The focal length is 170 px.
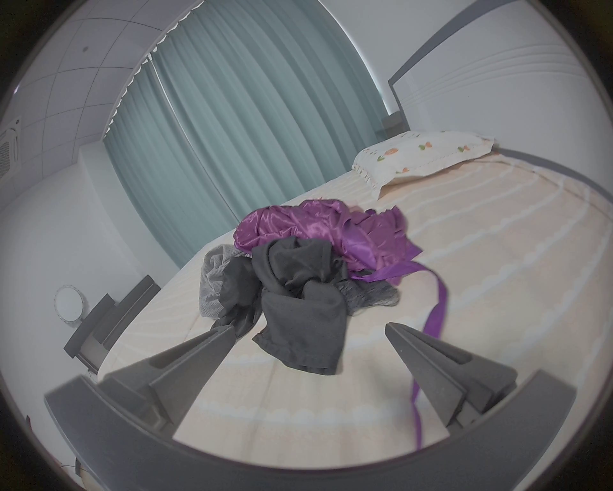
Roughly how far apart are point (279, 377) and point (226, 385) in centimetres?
9.1

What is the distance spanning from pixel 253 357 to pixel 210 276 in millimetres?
199

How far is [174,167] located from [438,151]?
223.2cm

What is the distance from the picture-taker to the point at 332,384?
0.14 meters

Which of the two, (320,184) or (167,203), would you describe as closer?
(320,184)

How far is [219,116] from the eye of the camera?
3.759ft

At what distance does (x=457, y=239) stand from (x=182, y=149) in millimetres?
2137

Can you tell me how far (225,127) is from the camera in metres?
1.20

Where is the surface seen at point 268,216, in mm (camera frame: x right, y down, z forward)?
(-85, -66, 371)

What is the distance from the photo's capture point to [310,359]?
6.26 inches

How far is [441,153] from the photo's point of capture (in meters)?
0.36

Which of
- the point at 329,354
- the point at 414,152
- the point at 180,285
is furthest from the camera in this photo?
the point at 180,285

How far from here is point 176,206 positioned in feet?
5.59

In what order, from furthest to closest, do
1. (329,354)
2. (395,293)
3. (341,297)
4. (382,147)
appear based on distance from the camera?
(382,147) → (341,297) → (395,293) → (329,354)

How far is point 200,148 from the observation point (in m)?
1.31

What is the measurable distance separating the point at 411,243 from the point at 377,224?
6.7 cm

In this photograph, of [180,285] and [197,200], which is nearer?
[180,285]

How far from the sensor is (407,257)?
216mm

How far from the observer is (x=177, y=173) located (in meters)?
1.47

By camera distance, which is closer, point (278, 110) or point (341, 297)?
point (341, 297)

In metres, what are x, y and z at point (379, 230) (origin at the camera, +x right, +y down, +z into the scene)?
(0.124, -0.026, 0.266)

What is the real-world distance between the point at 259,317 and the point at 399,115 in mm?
1303

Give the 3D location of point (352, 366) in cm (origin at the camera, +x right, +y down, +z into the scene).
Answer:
(4.7, 12.2, 14.2)
